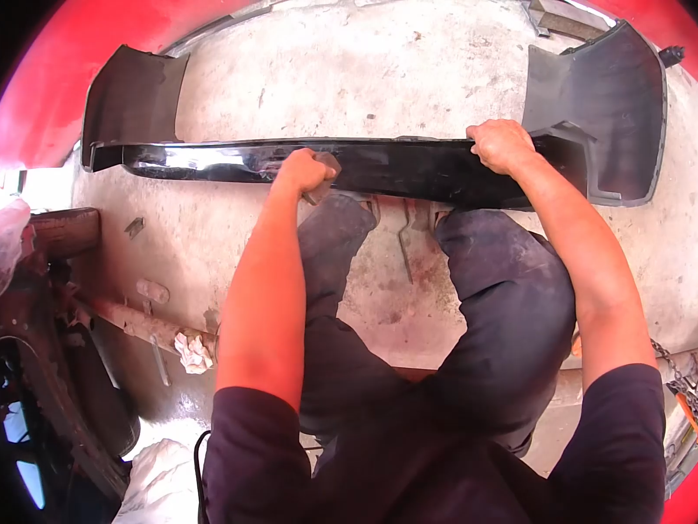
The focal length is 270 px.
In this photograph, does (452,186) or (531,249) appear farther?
(452,186)

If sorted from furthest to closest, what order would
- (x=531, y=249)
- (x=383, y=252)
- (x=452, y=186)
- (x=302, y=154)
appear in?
1. (x=383, y=252)
2. (x=452, y=186)
3. (x=302, y=154)
4. (x=531, y=249)

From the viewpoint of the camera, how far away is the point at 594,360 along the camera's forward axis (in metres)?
0.151

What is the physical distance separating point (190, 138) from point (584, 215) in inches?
49.11

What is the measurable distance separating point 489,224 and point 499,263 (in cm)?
9.9

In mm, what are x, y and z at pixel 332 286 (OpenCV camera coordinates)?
(-29, 43, 460)

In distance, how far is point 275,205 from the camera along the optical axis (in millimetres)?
324

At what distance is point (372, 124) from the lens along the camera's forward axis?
0.709 m

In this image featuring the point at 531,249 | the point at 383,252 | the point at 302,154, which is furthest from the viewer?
the point at 383,252

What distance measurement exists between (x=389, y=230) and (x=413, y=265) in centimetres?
12.1

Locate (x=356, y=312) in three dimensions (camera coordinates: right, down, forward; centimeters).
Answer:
(2.4, 15.4, 81.1)

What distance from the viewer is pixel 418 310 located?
2.501 ft

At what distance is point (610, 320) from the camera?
14.9cm

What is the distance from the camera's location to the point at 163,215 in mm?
977

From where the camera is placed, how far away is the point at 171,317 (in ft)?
3.365

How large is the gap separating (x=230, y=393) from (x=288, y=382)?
0.059 metres

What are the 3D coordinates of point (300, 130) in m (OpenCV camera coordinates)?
(-0.158, -0.412, 0.761)

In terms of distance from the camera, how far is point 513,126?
1.026 feet

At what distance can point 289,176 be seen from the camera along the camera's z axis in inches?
13.89

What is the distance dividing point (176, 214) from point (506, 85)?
1.303 metres

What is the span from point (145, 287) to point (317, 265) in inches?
42.30

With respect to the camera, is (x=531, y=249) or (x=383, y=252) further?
(x=383, y=252)
